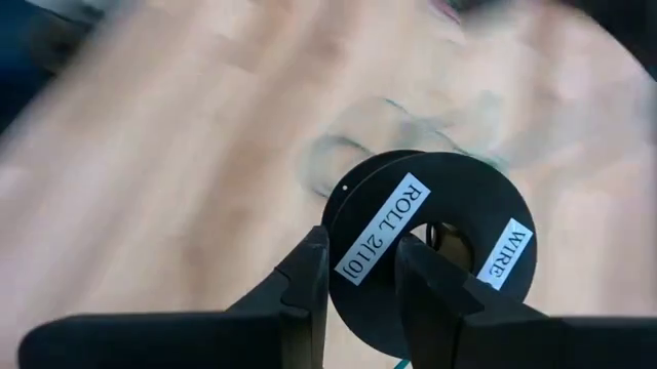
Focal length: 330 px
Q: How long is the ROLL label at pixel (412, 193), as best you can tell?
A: About 3.8 cm
